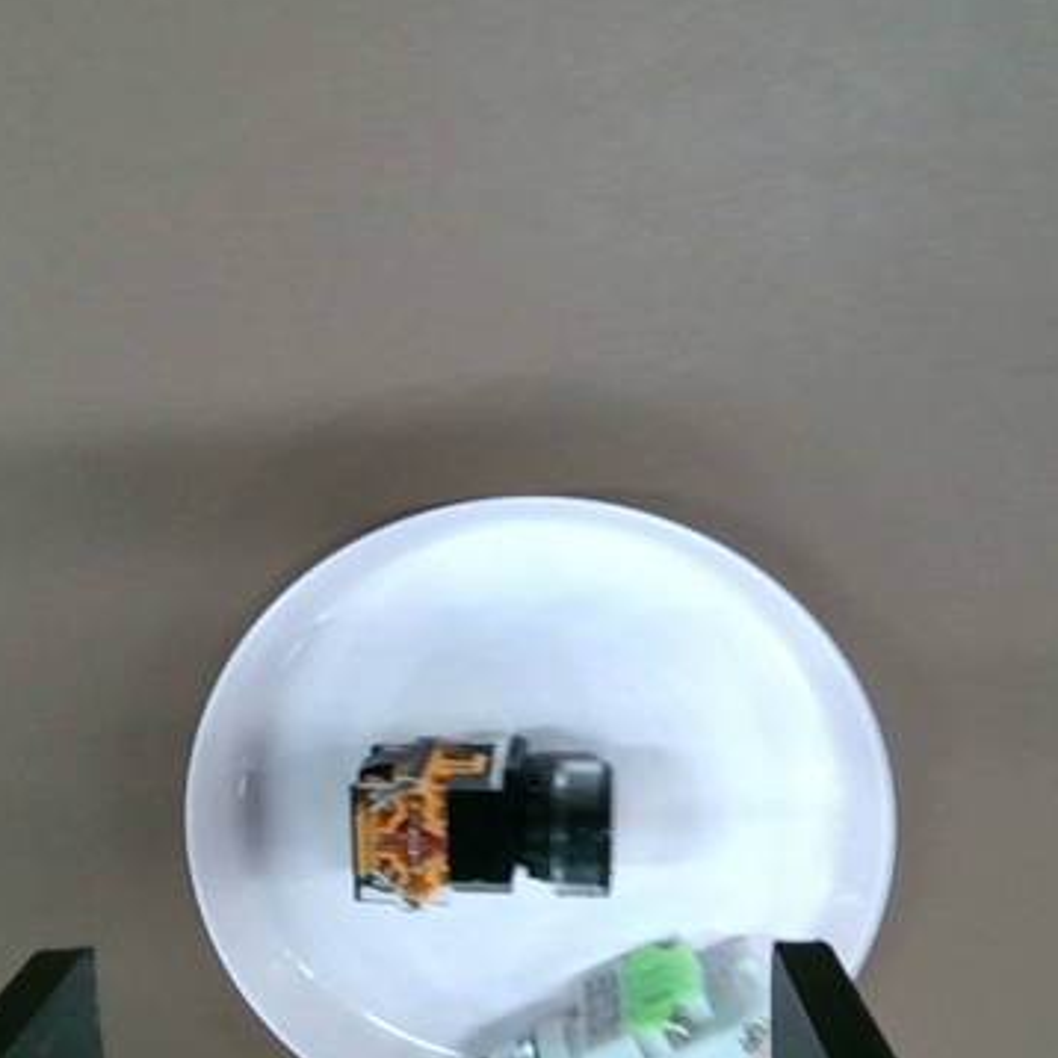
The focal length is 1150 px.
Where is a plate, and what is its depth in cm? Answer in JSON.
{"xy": [583, 625], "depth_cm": 30.2}
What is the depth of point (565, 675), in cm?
30.6
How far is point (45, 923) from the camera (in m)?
0.330
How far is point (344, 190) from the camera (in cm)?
28.4
